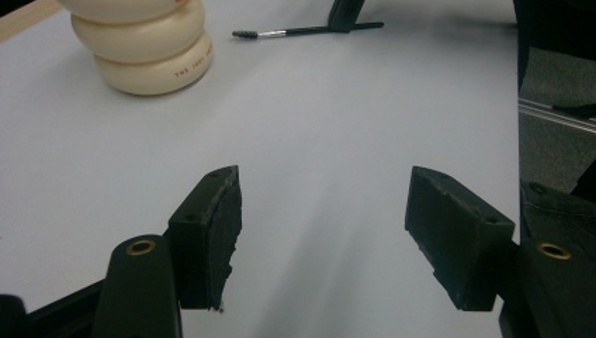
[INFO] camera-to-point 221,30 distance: 33.7 cm
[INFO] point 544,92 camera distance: 107.3 cm
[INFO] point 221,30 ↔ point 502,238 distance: 34.3 cm
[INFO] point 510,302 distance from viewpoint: 6.7 cm
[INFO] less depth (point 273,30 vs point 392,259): Point 392,259
